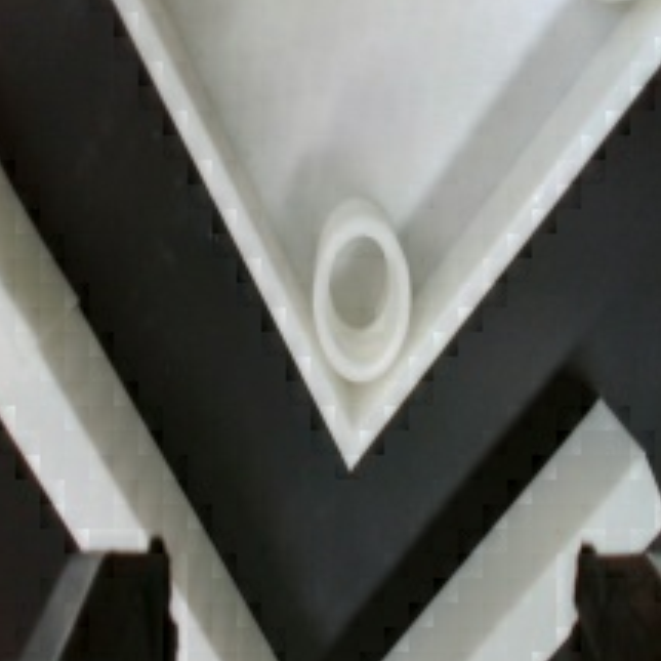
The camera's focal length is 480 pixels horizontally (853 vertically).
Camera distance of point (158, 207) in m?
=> 0.186
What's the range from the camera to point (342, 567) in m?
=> 0.214
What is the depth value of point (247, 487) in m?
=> 0.207
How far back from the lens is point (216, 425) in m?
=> 0.202
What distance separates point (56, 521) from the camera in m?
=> 0.205
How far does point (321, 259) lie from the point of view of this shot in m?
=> 0.163
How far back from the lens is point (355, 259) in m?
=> 0.187
